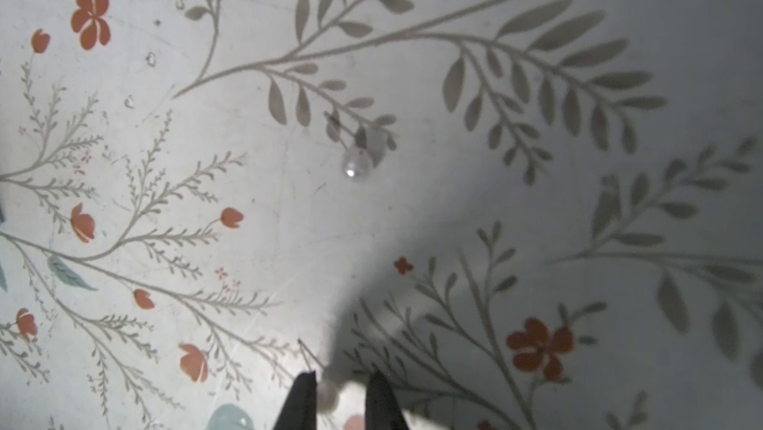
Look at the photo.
Straight-line range from the fingertips to the earrings at [327, 396]: 1 cm.
